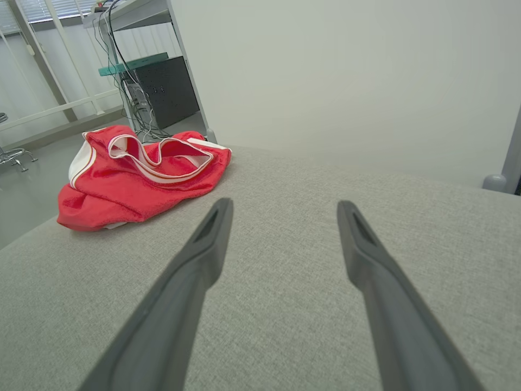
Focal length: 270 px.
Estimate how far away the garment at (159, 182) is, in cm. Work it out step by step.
Actual size: about 19.8 cm
Edges: (68, 175), (214, 187)
Size in pixels = sqrt((214 - 68)^2 + (187 - 175)^2) = 146 px
Depth = focal length * actual size / size in pixels = 270 * 19.8 / 146 = 36.6 cm
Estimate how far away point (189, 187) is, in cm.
37.6
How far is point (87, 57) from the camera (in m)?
2.29
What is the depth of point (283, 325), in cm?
19.7
